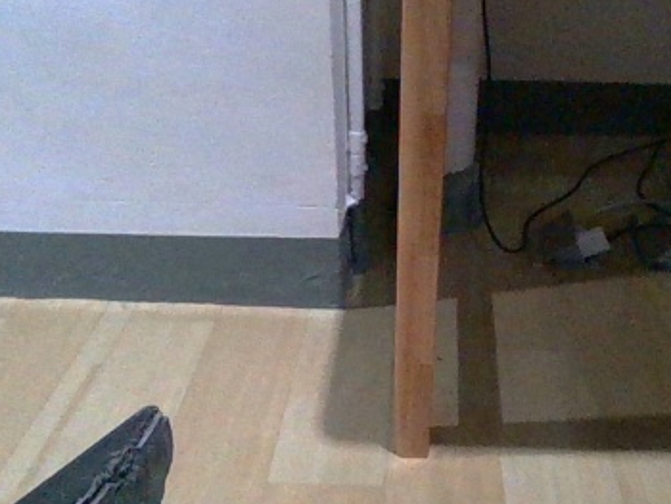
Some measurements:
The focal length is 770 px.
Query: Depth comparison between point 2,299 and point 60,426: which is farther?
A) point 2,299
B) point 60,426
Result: A
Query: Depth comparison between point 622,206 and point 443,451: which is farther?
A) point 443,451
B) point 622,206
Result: B
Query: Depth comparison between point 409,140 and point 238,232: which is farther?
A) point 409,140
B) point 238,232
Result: B
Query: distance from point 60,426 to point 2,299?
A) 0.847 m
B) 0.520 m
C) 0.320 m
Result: C
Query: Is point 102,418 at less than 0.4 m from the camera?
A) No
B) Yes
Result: A
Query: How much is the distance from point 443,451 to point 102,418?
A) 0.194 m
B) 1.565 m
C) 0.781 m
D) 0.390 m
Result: D
